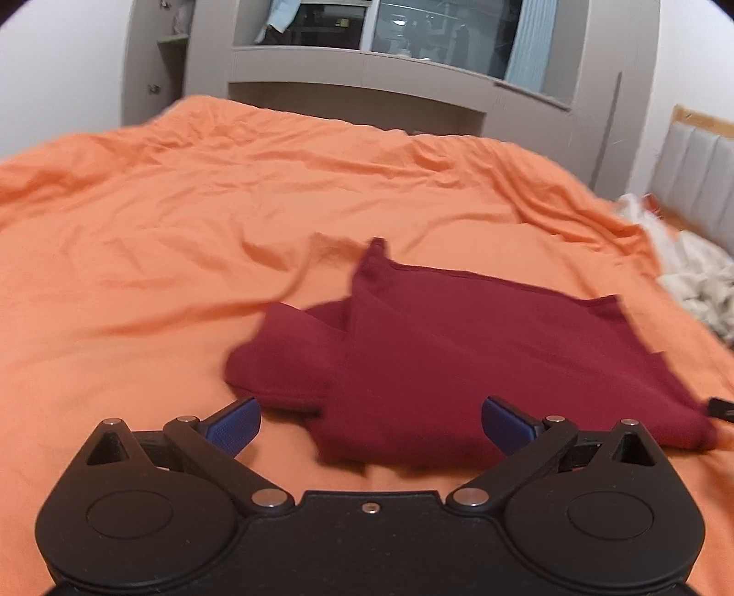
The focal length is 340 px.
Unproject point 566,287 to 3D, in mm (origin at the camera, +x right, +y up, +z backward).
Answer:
(305, 45, -478)

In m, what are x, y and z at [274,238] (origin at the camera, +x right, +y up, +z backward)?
(-0.128, 0.101, -0.427)

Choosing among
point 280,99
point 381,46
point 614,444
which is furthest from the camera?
point 381,46

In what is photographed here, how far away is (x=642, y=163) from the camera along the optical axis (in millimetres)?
1431

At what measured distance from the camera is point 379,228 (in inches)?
20.42

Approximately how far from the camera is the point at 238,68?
4.386ft

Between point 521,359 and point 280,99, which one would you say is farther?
point 280,99

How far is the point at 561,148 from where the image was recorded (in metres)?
1.519

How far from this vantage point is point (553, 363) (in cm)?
28.7

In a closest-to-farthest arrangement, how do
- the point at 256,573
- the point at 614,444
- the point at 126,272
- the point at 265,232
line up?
1. the point at 256,573
2. the point at 614,444
3. the point at 126,272
4. the point at 265,232

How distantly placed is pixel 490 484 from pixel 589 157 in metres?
2.118

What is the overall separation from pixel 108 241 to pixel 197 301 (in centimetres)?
22.8

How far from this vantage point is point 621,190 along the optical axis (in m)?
1.596

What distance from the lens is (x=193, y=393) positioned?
16.8cm

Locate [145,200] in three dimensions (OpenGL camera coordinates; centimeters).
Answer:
(-40.0, 20.3, -48.1)

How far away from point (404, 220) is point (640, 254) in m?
0.632

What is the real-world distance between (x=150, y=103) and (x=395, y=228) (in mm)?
1947

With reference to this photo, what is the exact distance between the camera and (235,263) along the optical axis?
1.248ft

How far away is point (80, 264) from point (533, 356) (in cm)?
53.1

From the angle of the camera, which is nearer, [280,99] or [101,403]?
[101,403]

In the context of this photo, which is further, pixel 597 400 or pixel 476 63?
pixel 476 63

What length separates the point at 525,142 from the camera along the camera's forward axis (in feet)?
5.020

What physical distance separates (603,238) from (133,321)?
3.032 feet
